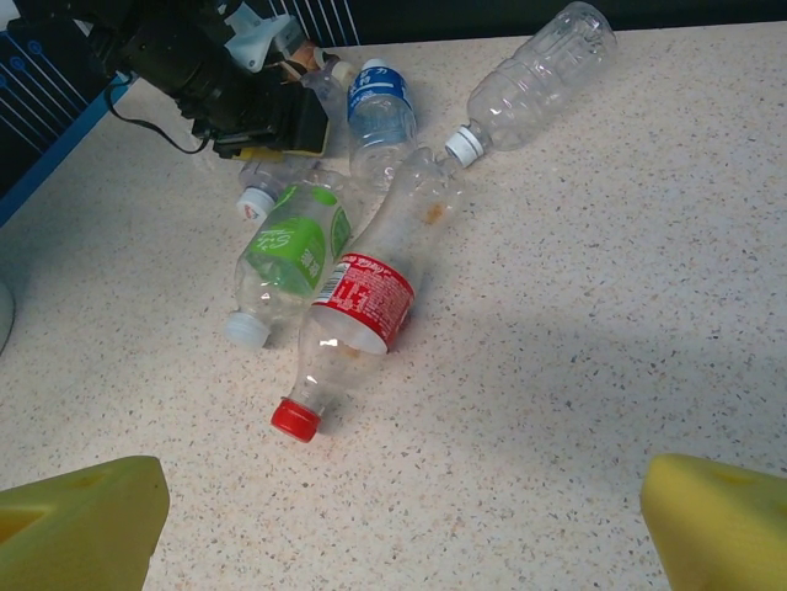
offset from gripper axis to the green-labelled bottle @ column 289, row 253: 8 centimetres to the left / 6 centimetres down
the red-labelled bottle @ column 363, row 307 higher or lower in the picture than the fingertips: higher
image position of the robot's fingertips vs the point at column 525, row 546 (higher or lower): higher
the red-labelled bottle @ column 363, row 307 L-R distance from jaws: 2 centimetres to the left
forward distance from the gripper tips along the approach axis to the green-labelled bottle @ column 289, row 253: 28 centimetres
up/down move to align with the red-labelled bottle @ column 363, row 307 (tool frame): 7 centimetres down
